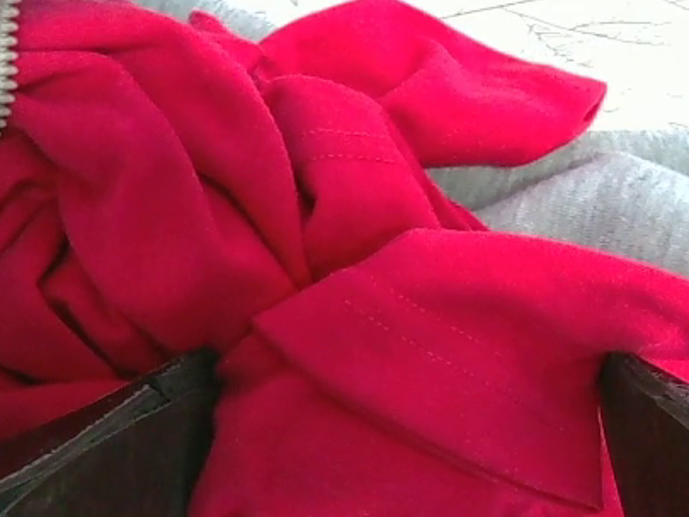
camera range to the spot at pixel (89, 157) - 14.1cm.
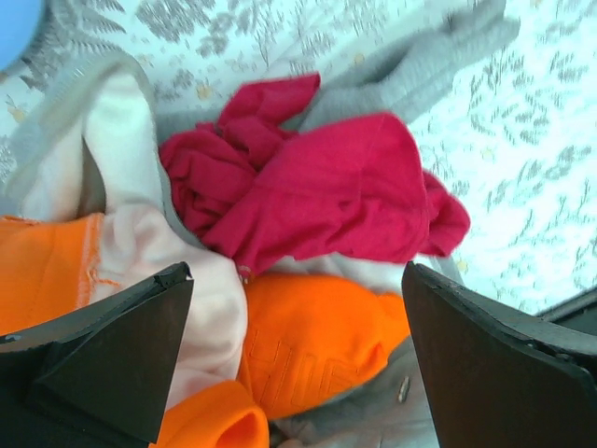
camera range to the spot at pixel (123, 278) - 21.6cm.
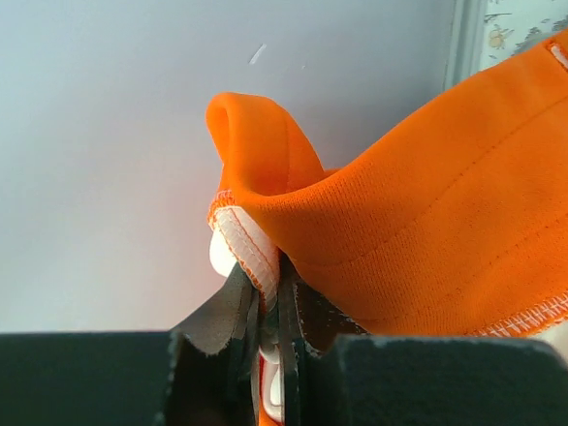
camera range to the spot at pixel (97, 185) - 20.9cm.
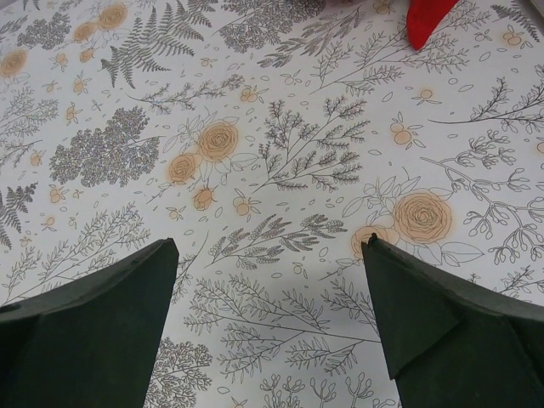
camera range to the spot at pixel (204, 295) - 25.8cm.
